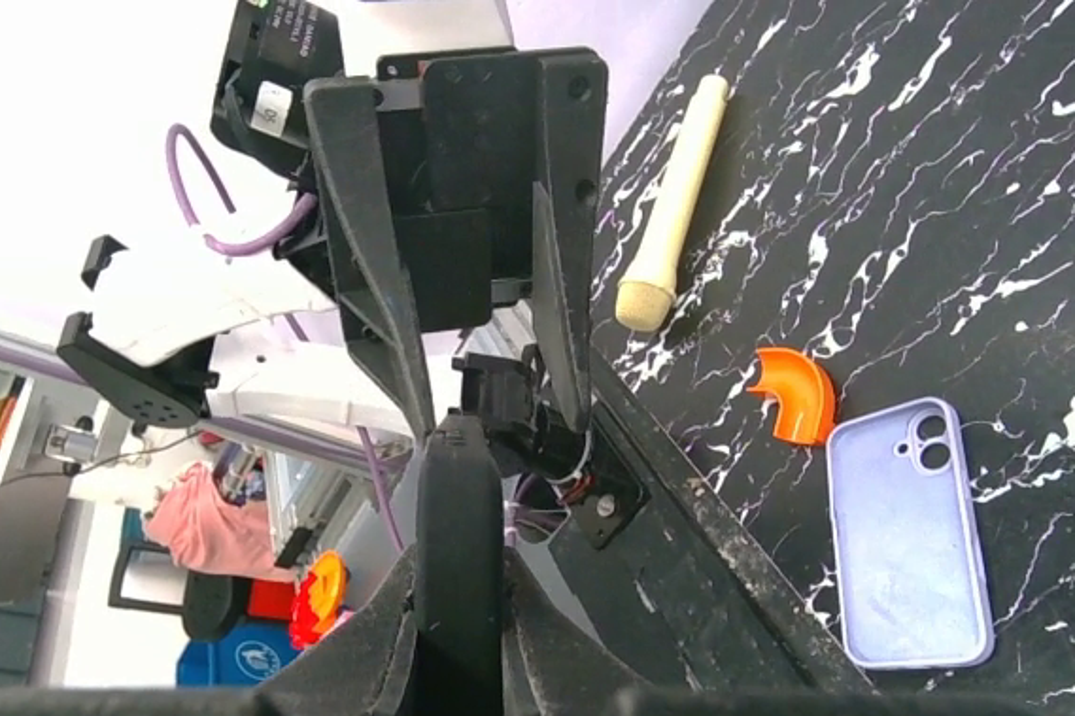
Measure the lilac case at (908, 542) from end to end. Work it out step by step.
Real span: about 15.1 cm
Endpoints: (896, 407), (920, 665)
Apparent span = sqrt((920 - 896)^2 + (665 - 407)^2) = 259 px
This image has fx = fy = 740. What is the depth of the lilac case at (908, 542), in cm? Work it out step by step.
Distance from the camera = focal length * real span / apparent span = 740 * 15.1 / 259 = 43.1 cm
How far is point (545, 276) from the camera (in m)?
0.259
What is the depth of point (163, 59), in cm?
66.2
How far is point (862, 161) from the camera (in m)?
0.521
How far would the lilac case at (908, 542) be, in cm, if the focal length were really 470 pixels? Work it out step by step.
Distance from the camera = focal length * real span / apparent span = 470 * 15.1 / 259 = 27.4 cm
